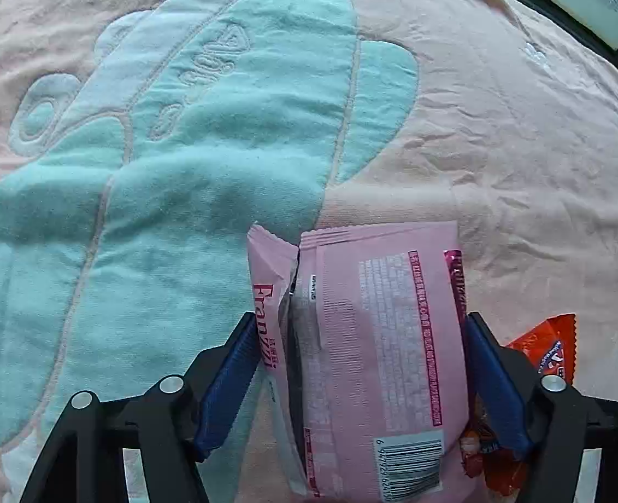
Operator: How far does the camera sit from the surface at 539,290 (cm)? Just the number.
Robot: 16.6
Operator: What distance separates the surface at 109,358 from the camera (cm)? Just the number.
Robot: 11.3
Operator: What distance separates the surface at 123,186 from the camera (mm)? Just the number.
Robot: 128
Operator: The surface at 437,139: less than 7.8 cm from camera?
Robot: nope
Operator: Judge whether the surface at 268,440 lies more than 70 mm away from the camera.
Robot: yep
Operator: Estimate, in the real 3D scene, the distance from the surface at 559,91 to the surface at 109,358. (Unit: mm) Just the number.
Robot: 417
